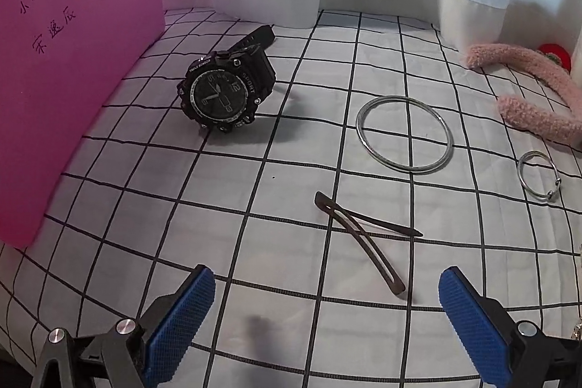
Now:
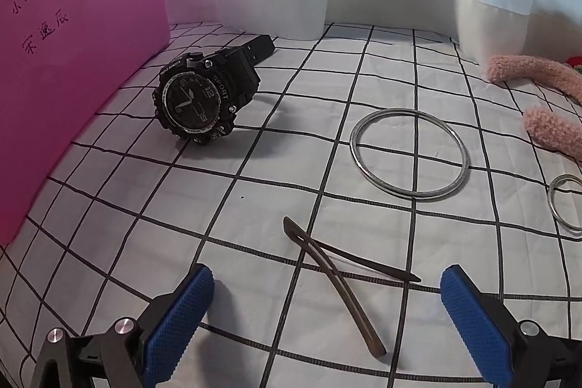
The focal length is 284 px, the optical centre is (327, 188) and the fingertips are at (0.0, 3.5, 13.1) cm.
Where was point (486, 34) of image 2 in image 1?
[466, 25]
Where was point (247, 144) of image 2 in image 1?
[267, 130]
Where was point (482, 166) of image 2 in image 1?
[463, 144]
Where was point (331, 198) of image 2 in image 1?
[347, 174]
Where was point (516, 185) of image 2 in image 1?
[491, 160]
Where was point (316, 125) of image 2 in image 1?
[325, 111]
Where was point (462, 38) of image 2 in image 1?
[444, 26]
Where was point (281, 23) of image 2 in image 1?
[278, 13]
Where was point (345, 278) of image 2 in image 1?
[369, 236]
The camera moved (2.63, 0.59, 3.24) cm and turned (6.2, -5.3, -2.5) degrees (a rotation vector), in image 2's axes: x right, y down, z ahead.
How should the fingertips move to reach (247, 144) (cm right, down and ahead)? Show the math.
Same point in image 1: (267, 130)
Lens distortion: small
Without the rotation = (267, 130) rotated by (-6.2, 5.3, 2.5) degrees = (297, 160)
Disparity in x = 297 − 247 = 50 px
Pixels from centre = 297 − 327 = -30 px
Depth = (focal length × move right − pixels from centre × move ahead) ÷ disparity = (284 × 2.63 − (-30) × 3.24) ÷ 50 = (746.92 − (-97.2)) ÷ 50 = 844.12 ÷ 50 = 16.9 cm
Right of the camera ≈ -5.0 cm
Down from the camera ≈ -2.7 cm
Offset = (right, down, depth) − fingertips = (-5.0, -2.7, 16.9) − (0.0, 3.5, 13.1) = (-5.0, -6.2, 3.8) cm
Would closing now pinch that exact spot? no
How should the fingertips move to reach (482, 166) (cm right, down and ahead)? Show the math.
Same point in image 1: (463, 144)
Lens distortion: too large to triangulate
Depth ≈ 15.6 cm
Right of the camera ≈ 9.5 cm
Down from the camera ≈ -1.4 cm
Offset = (right, down, depth) − fingertips = (9.5, -1.4, 15.6) − (0.0, 3.5, 13.1) = (9.5, -4.9, 2.5) cm
Would closing now pinch that exact spot? no
